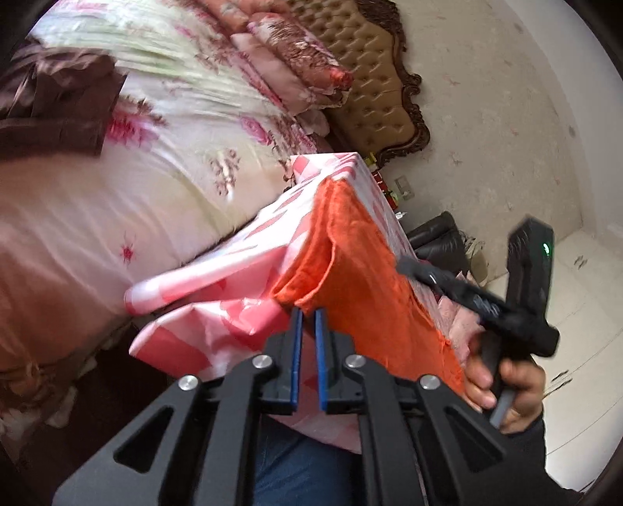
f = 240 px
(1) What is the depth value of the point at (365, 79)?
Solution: 1.3 m
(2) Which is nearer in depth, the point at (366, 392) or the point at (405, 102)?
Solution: the point at (366, 392)
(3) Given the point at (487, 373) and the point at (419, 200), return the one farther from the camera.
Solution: the point at (419, 200)
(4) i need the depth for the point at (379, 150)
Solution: 1.5 m
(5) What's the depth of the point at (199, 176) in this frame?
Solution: 0.4 m
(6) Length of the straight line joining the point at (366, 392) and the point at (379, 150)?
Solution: 1.7 m
